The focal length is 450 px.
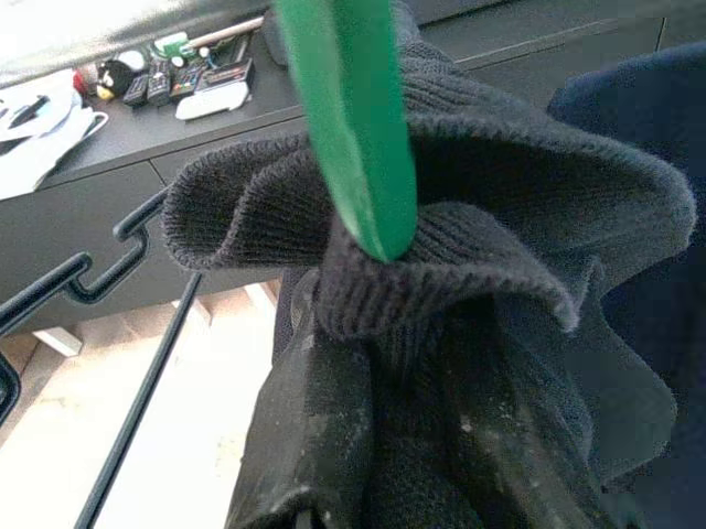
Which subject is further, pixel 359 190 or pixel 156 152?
pixel 156 152

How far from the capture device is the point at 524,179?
7.0cm

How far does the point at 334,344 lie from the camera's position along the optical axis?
6.8cm

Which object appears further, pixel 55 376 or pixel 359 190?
pixel 55 376

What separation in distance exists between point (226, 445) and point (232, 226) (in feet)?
3.16

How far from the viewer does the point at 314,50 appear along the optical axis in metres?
0.06

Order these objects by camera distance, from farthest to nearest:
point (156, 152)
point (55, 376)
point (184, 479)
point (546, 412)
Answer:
point (55, 376) > point (184, 479) > point (156, 152) > point (546, 412)

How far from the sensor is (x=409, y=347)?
6.8 cm

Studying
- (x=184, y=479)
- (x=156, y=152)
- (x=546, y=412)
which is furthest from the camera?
(x=184, y=479)

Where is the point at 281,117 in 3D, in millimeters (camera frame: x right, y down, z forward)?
(-109, -210, 632)

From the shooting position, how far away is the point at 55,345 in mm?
1181

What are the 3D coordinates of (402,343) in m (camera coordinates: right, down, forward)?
(0.007, 0.012, 0.068)

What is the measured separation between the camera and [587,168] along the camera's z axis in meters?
0.07

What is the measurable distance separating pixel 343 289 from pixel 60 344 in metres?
1.39

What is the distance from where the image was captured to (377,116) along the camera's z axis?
6.0cm

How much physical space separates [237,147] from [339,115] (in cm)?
1.9

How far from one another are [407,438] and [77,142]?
88.0cm

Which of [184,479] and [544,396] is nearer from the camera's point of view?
[544,396]

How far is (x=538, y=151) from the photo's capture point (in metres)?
0.07

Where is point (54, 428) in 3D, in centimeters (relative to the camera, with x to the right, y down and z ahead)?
(-72.9, 38.9, 106.4)

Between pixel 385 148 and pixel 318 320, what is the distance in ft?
0.09

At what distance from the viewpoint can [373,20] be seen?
2.16 inches

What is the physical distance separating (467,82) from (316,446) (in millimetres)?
63
